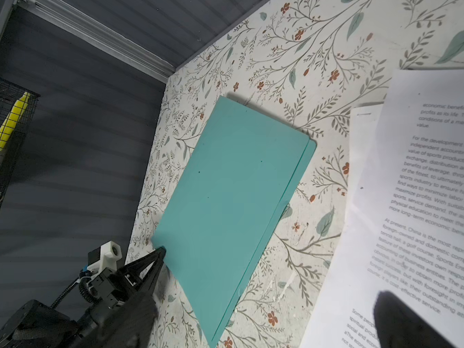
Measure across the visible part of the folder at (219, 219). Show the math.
Real size ≈ 31.0 cm
Endpoints: (184, 292), (269, 117)
Apparent size = √((269 - 184)² + (292 - 117)²) = 195 px
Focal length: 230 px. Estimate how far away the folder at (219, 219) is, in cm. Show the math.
Distance from the camera = focal length · real size / apparent size = 230 · 31.0 / 195 = 36.6 cm
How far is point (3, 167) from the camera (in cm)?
41.9
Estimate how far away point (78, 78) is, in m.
0.621
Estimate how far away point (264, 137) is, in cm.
34.3
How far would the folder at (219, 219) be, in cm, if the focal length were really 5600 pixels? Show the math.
Distance from the camera = focal length · real size / apparent size = 5600 · 31.0 / 195 = 890.3 cm
